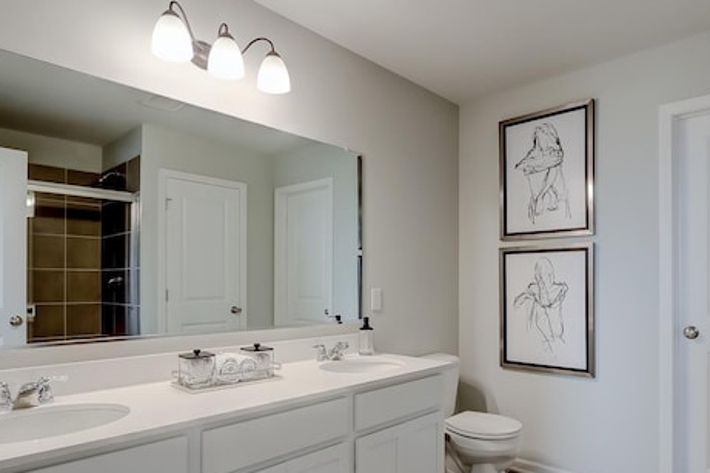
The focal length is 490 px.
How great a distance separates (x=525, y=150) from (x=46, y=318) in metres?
2.58

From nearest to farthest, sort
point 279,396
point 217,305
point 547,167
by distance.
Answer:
point 279,396 → point 217,305 → point 547,167

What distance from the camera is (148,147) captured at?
189 centimetres

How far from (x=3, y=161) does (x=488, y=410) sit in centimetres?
279

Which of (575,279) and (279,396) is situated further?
(575,279)

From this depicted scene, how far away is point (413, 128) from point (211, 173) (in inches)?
54.4

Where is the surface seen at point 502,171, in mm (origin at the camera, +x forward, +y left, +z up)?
(3066, -945, 406)

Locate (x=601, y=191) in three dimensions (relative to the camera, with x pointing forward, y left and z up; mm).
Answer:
(2646, -1377, 246)

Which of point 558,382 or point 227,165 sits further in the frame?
point 558,382

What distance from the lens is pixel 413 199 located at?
2.95 metres

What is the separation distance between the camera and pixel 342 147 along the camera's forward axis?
2551 millimetres

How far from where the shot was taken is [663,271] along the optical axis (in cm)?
239

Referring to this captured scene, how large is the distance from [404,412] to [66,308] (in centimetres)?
129

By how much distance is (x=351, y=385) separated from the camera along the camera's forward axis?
69.4 inches

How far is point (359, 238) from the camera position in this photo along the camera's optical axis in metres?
2.59

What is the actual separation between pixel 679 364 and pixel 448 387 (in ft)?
3.97

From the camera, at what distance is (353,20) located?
234 centimetres

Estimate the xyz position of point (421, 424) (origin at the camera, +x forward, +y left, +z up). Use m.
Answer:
(2.05, -0.29, -0.82)

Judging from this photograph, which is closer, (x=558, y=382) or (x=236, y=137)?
(x=236, y=137)

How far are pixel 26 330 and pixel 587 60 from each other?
2.85 metres

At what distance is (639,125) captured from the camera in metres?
2.53

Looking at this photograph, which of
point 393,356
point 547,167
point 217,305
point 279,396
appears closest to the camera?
point 279,396

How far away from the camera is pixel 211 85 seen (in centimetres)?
205
